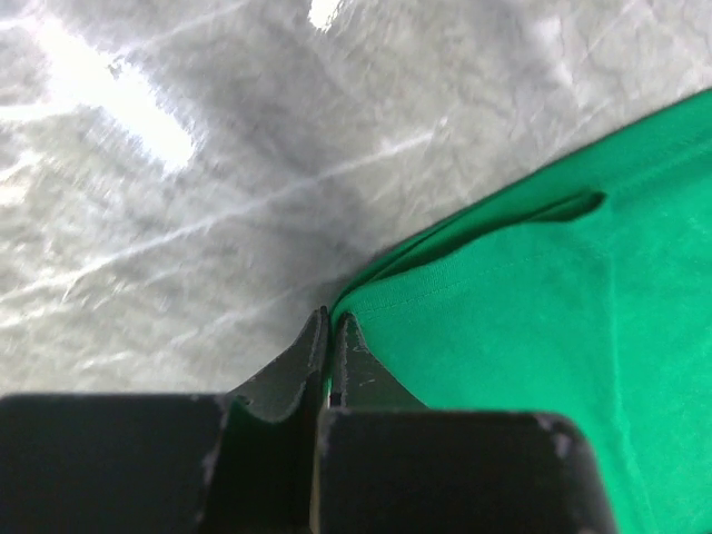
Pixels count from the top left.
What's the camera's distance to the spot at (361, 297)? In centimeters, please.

16.0 cm, roughly.

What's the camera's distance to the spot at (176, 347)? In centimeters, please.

16.1 cm, roughly.

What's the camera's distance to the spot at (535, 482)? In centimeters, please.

3.0 cm, roughly.

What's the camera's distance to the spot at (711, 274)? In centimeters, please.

18.4 cm, roughly.

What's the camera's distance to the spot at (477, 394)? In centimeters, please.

19.2 cm, roughly.

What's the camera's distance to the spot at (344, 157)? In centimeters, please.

13.7 cm, roughly.

